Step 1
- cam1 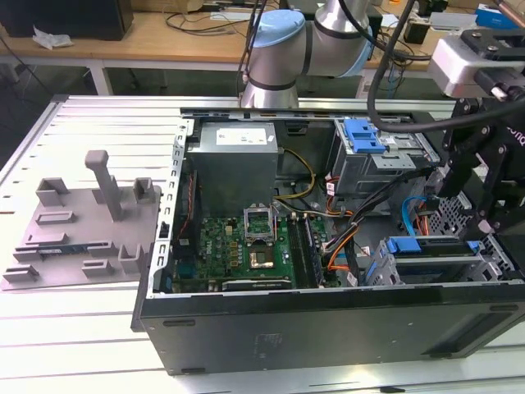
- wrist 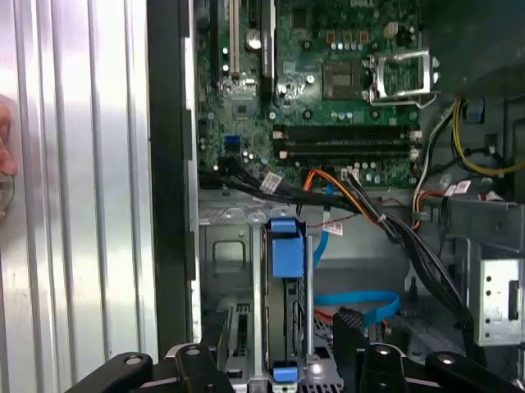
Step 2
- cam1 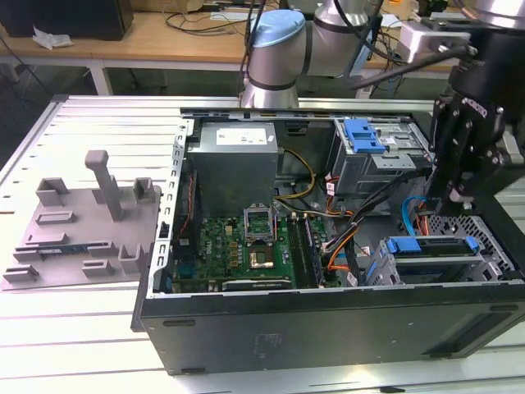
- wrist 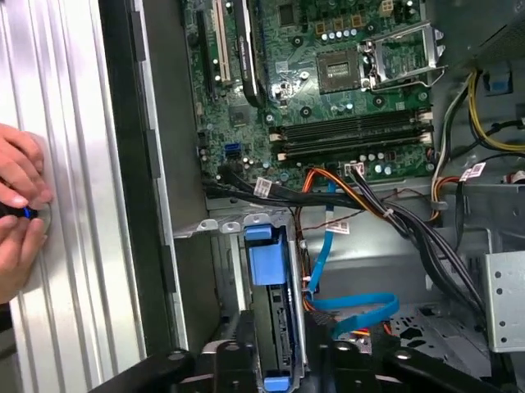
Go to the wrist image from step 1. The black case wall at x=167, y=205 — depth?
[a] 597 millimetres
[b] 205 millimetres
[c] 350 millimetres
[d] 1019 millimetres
[b] 205 millimetres

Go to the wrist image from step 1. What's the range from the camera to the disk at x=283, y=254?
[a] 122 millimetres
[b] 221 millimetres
[b] 221 millimetres

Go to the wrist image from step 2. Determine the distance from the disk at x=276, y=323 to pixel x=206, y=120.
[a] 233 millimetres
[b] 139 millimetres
[a] 233 millimetres

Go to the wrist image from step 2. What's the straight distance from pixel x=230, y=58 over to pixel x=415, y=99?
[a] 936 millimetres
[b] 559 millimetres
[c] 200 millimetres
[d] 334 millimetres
[c] 200 millimetres

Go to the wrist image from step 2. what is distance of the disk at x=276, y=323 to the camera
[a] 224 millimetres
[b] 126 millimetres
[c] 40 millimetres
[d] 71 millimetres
[a] 224 millimetres

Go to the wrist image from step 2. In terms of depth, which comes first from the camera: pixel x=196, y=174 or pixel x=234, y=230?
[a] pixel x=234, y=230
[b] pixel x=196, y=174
[a] pixel x=234, y=230

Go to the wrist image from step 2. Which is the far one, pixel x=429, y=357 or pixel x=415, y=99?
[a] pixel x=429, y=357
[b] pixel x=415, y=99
[b] pixel x=415, y=99

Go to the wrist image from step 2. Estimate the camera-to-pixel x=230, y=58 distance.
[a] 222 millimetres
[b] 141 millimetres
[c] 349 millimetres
[c] 349 millimetres

